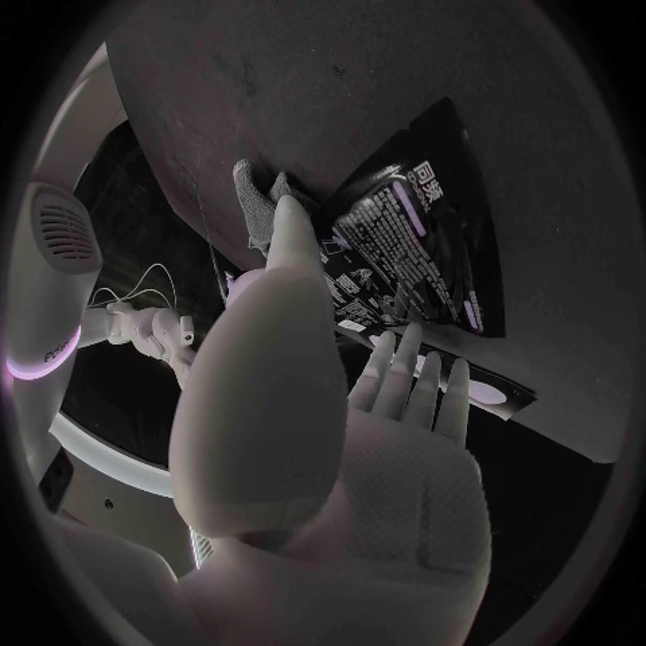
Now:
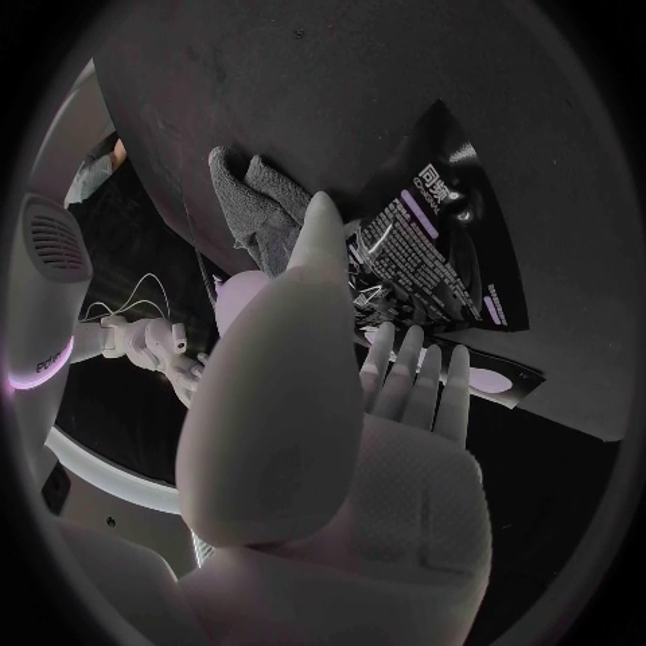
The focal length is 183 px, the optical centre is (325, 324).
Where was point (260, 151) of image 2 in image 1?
[285, 168]
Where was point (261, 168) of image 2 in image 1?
[285, 185]
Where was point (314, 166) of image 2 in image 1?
[337, 191]
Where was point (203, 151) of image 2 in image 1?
[225, 156]
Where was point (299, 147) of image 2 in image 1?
[324, 172]
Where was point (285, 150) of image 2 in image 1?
[311, 172]
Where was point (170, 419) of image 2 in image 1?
[170, 404]
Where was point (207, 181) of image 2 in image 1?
[226, 182]
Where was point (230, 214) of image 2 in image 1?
[253, 225]
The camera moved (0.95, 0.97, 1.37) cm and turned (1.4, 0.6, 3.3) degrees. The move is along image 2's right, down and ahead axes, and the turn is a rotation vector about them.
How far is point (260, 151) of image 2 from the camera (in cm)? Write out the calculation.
In image 1: (285, 168)
Lens distortion: too large to triangulate
Estimated depth ≈ 10.0 cm
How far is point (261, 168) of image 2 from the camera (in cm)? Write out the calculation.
In image 1: (285, 185)
Lens distortion: too large to triangulate
Estimated depth ≈ 9.8 cm
